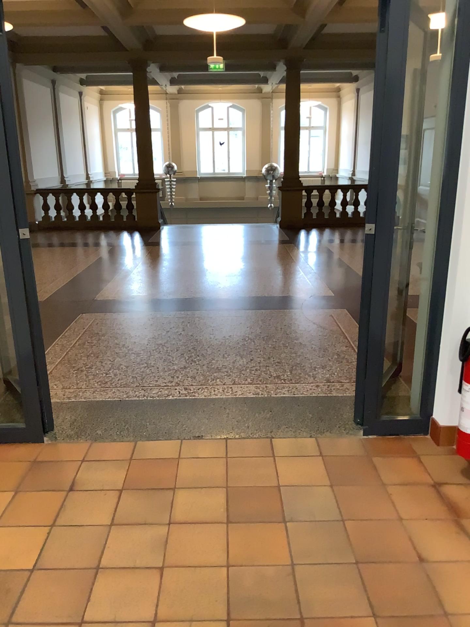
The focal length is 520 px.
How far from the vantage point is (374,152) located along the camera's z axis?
8.50 feet

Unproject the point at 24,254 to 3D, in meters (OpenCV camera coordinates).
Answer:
(-1.07, -0.26, 2.65)

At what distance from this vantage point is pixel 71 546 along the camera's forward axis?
2.13m

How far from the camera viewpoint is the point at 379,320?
2.75m

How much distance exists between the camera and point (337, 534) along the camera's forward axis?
219cm

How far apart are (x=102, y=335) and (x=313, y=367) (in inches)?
75.6

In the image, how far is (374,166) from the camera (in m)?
2.62

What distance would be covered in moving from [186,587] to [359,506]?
87 cm

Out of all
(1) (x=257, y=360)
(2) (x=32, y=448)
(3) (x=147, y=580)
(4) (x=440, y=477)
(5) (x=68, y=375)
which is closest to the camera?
(3) (x=147, y=580)

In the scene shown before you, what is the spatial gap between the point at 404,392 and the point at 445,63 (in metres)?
1.86

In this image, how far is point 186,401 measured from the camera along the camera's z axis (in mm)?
3402

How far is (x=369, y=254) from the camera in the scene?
2756 mm

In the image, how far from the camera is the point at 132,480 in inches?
101

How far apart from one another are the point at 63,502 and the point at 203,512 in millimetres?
650

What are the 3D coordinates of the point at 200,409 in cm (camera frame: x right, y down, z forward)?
(-21, 65, 330)

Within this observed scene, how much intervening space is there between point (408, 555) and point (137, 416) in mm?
1750

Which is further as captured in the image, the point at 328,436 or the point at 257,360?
the point at 257,360

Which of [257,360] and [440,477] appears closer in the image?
[440,477]

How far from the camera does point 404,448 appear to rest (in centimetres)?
283

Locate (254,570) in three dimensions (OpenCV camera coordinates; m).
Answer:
(0.08, 1.02, 2.00)

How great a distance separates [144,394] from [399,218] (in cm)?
198

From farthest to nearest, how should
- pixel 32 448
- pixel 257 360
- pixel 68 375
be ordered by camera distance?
pixel 257 360
pixel 68 375
pixel 32 448

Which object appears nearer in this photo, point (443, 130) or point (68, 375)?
point (443, 130)
